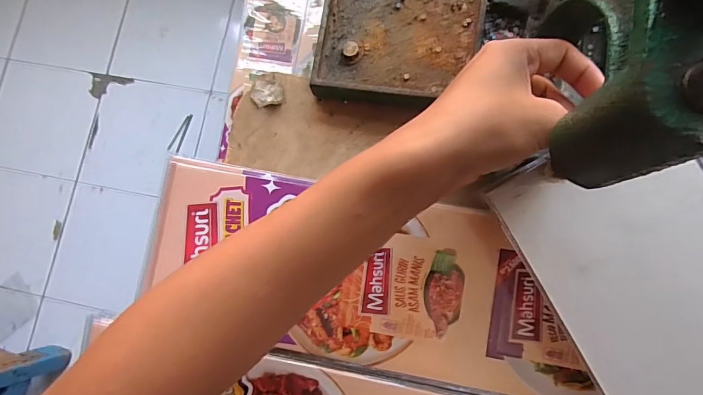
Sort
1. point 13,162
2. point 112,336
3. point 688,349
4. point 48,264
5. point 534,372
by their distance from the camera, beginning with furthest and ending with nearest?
point 13,162, point 48,264, point 534,372, point 688,349, point 112,336

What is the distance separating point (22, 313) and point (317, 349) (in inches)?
49.64

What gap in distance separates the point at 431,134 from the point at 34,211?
1.725 m

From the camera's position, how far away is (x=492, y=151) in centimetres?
21.3

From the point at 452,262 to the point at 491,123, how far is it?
13.0 centimetres

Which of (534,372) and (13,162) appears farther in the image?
(13,162)

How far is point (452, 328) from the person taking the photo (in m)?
0.299

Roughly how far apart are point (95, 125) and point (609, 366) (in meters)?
1.376

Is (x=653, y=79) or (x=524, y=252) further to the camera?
(x=524, y=252)

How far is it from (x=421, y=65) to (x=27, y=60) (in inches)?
60.20

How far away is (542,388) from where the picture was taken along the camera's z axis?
290mm

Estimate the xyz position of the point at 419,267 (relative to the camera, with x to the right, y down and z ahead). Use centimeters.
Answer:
(5.2, 5.3, 30.6)

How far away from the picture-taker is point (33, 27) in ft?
4.392

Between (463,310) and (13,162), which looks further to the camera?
(13,162)

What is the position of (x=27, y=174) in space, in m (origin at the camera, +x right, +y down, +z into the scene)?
(-1.132, -0.081, 1.406)

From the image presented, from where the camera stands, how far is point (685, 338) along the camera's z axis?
0.801 ft

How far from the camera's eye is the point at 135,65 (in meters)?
1.216

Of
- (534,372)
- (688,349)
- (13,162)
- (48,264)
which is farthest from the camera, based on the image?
(13,162)

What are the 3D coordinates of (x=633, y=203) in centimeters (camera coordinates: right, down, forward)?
(17.3, 0.4, 24.9)

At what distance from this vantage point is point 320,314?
0.307 metres

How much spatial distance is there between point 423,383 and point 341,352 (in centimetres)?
6.5

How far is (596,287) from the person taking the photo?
24.4 centimetres

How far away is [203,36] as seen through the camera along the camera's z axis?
120.4 centimetres
